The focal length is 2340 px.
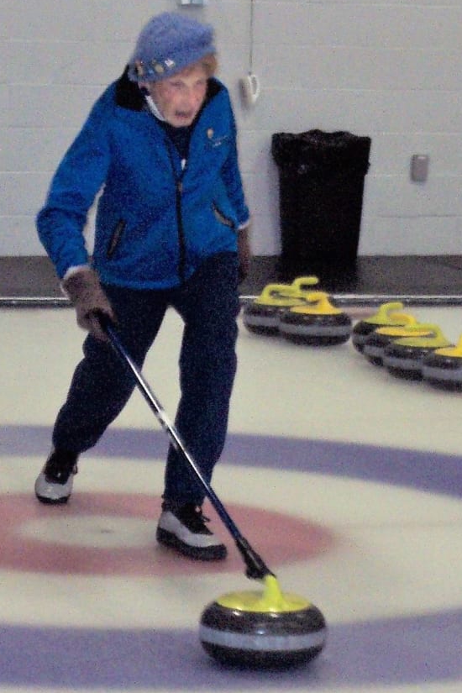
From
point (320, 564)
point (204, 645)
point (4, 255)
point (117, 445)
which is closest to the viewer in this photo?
point (204, 645)

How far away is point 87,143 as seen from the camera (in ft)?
15.9

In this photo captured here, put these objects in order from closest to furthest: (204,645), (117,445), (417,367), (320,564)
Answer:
(204,645) → (320,564) → (117,445) → (417,367)

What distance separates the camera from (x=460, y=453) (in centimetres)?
637

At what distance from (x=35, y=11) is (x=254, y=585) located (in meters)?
9.20

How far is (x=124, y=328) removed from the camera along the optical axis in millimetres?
5071

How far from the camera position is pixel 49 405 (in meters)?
7.26

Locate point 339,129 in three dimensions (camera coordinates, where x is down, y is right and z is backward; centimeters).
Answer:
(-132, 66, -1428)

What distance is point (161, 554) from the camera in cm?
492

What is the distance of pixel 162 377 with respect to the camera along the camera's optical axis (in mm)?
8032

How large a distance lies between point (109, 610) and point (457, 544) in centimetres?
104

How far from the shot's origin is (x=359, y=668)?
3796mm

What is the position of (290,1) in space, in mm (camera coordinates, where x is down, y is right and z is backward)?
(-2039, 350, -13847)

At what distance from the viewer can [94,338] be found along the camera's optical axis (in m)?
5.19

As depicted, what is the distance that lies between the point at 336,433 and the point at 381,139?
772cm

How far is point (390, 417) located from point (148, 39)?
2686mm

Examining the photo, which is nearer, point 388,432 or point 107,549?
point 107,549

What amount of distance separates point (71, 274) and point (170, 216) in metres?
0.40

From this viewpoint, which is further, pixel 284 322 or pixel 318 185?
pixel 318 185

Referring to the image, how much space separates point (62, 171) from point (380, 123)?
9.58 m

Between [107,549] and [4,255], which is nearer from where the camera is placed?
[107,549]

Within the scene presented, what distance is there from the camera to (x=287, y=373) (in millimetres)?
8299

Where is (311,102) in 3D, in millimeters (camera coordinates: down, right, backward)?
(-1476, 484, -14151)
